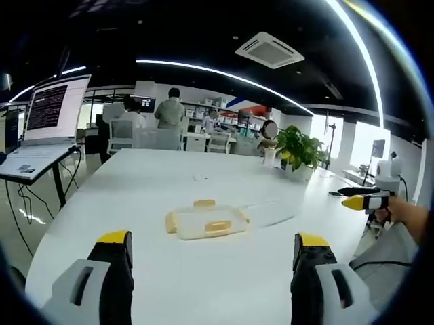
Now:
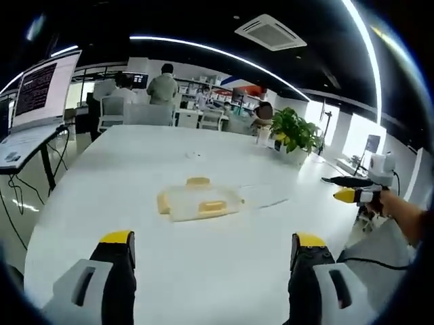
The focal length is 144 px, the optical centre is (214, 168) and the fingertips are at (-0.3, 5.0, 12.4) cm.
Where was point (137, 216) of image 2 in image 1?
[146, 234]
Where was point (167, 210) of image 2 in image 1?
[174, 229]
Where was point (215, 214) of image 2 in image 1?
[221, 234]
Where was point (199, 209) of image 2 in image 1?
[206, 229]
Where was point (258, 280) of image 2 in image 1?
[262, 293]
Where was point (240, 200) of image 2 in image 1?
[245, 220]
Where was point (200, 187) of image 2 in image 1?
[206, 208]
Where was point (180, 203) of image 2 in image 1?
[187, 223]
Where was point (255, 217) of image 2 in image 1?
[262, 235]
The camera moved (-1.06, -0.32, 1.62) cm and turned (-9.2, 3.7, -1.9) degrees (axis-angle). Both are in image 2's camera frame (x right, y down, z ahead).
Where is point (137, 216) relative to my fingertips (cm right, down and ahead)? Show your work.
Same point in image 1: (146, 234)
Lens distortion: too large to triangulate
Depth: about 23.9 cm
Right of the camera: about -14.8 cm
Down from the camera: about 9.4 cm
From the fingertips = (right, down, depth) - fingertips = (-14.8, 9.4, 23.9) - (-0.3, 5.0, 12.4) = (-14.5, 4.4, 11.5) cm
Between the fingers? no
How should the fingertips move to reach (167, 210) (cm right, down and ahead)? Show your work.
Same point in image 1: (174, 229)
Lens distortion: small
With the camera's turn undone = (174, 229) rotated by (9.2, -3.7, 1.9) degrees = (165, 203)
Parallax in y = 203 - 210 = -7 px, too small to triangulate
Depth: about 27.6 cm
Right of the camera: about -9.7 cm
Down from the camera: about 8.7 cm
From the fingertips = (right, down, depth) - fingertips = (-9.7, 8.7, 27.6) - (-0.3, 5.0, 12.4) = (-9.4, 3.7, 15.2) cm
Between the fingers? no
